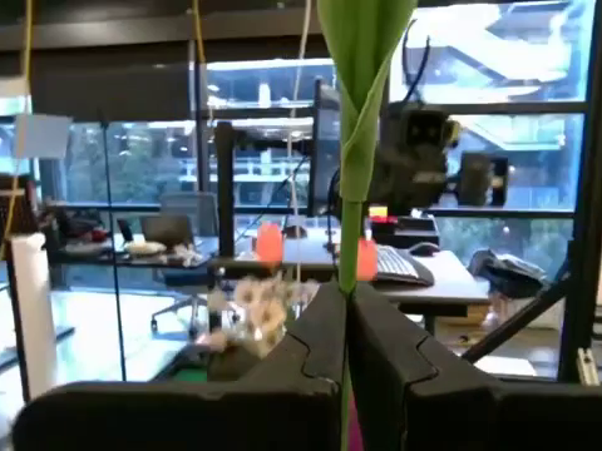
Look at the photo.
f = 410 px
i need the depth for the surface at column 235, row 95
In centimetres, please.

Approximately 344cm.

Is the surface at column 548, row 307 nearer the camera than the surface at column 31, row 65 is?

Yes.

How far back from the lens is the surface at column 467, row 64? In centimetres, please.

Approximately 325cm.

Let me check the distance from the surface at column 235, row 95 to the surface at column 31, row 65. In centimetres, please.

Approximately 186cm.

